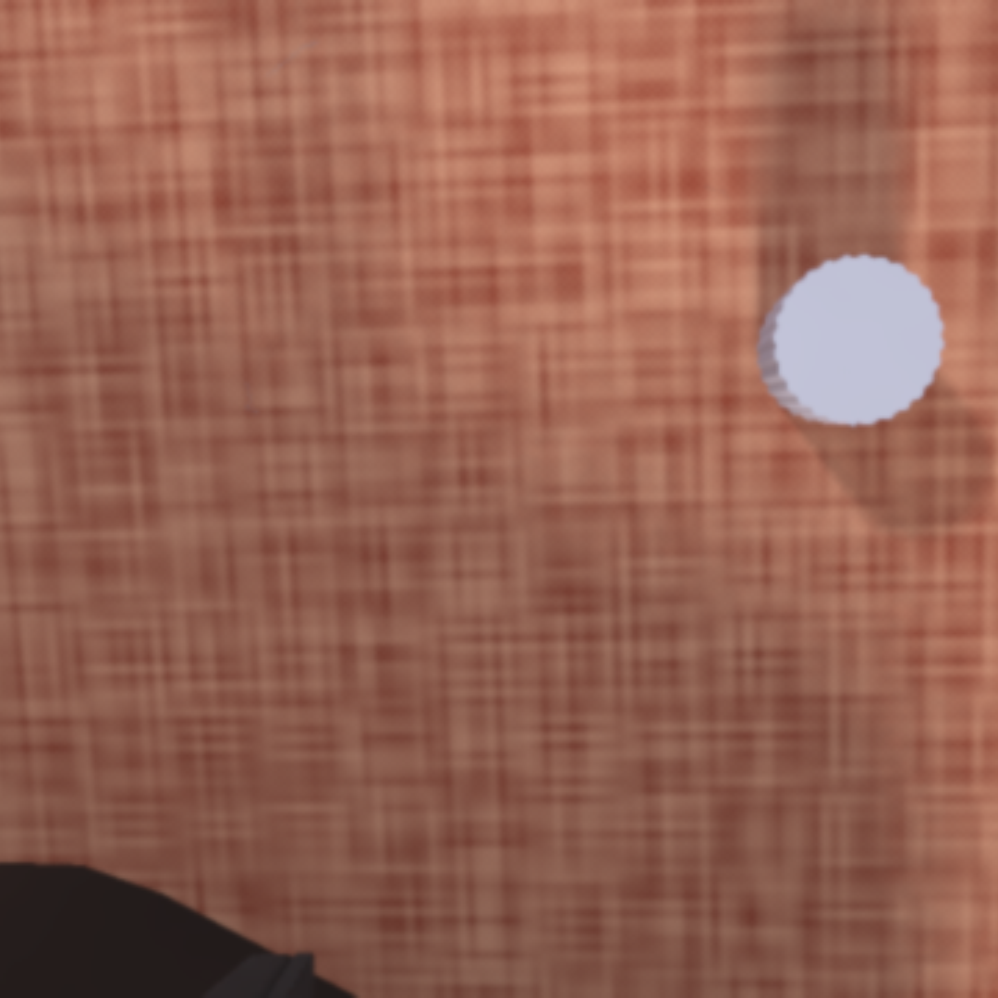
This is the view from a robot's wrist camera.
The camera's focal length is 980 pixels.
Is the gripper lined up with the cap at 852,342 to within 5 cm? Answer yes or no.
no

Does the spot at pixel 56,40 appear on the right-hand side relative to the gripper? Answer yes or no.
no

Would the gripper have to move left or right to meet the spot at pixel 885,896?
right

